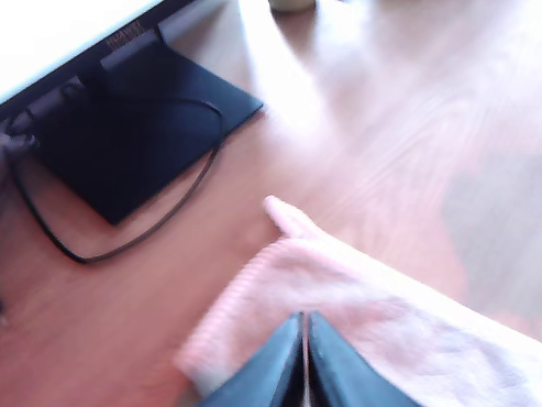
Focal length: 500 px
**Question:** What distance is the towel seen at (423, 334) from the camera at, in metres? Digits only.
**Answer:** 0.318

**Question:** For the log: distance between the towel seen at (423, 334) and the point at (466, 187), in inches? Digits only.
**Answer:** 5.2

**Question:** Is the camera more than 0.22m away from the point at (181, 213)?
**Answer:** yes

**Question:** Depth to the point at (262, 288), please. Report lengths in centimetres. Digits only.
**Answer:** 35.7

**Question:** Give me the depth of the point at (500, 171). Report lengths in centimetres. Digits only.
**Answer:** 39.3

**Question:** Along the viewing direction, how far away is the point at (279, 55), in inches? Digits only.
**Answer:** 20.8

